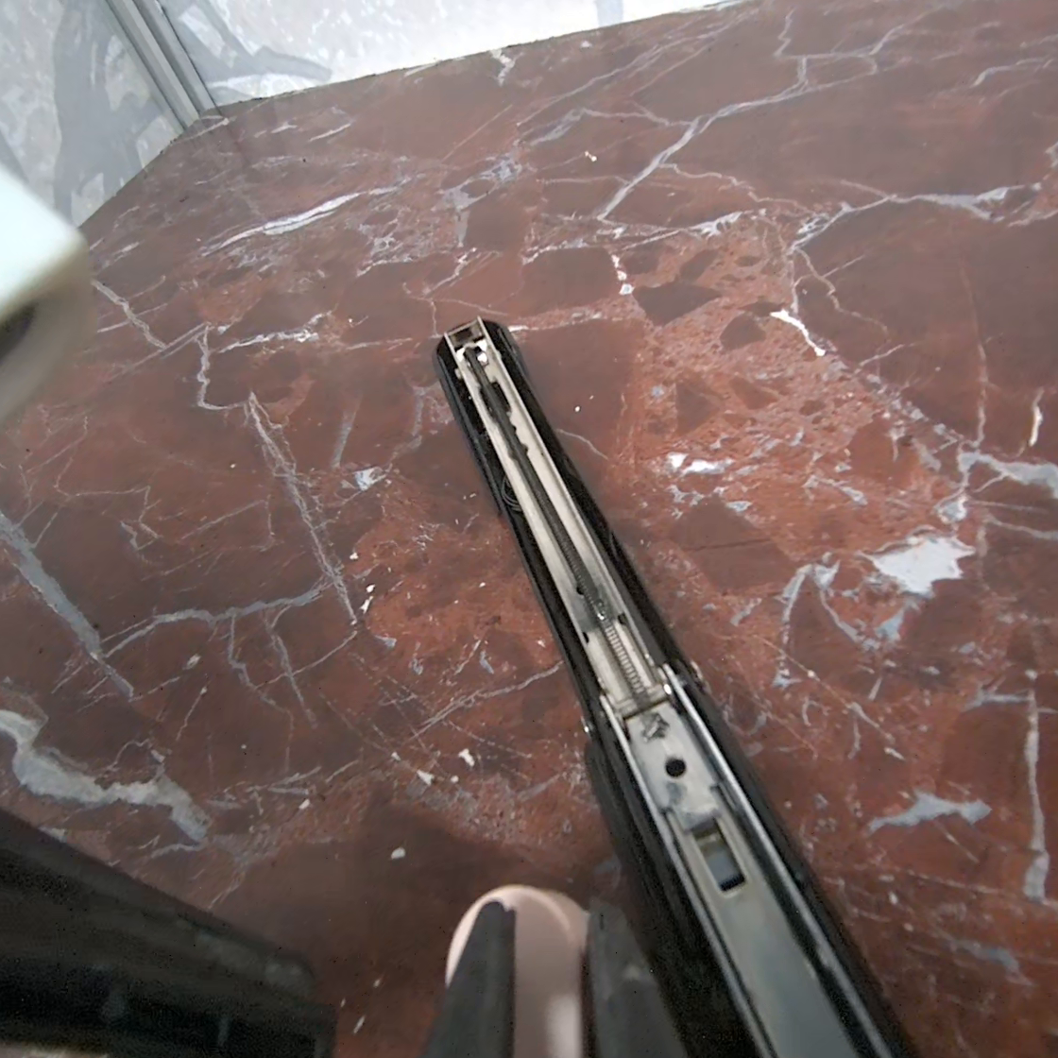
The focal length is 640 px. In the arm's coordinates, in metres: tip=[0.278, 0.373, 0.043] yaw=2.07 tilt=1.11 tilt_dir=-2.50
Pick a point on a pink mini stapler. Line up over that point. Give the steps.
Pink mini stapler: pixel (548, 959)
Spot straight below the gripper: (542, 937)
Gap right in the image ≈ 0.001 m
Gap up in the image ≈ -0.003 m
Image right, in the arm's axes = (cos(yaw), sin(yaw)) = (cos(2.07), sin(2.07)) = (-0.479, 0.878)
Image up, in the arm's axes = (-sin(yaw), cos(yaw)) = (-0.878, -0.479)
Move = gap right × image right + gap up × image up = 0.001 × (-0.479, 0.878) + (-0.003) × (-0.878, -0.479) = (0.002, 0.002) m
Target = tip + move = (0.278, 0.373) + (0.002, 0.002) = (0.280, 0.375) m
Distance to move = √(0.002² + 0.002²) = 0.003 m
Already lined up (within 0.02 m)? 0.003 < 0.02, so yes
